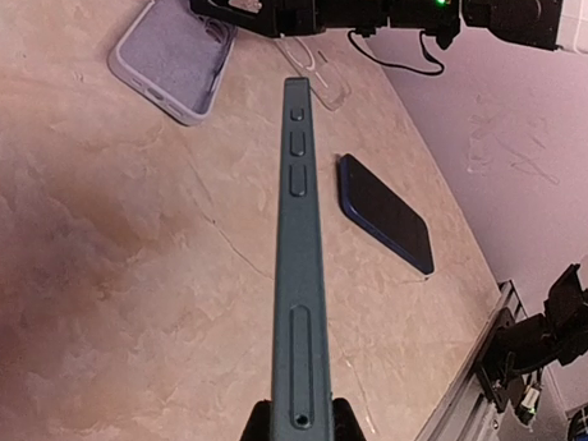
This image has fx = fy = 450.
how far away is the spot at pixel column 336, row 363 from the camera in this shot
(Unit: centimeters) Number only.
28.4

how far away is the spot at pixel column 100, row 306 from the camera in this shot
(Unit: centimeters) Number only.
18.5

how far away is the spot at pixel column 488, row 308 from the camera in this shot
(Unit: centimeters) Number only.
55.4

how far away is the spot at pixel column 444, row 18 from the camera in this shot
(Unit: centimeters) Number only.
30.5

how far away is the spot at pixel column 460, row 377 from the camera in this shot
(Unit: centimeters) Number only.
40.6

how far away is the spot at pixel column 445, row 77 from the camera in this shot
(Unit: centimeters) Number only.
70.6

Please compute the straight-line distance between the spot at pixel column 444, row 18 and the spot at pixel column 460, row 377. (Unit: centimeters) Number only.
32.7

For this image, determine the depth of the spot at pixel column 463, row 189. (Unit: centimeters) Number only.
71.7

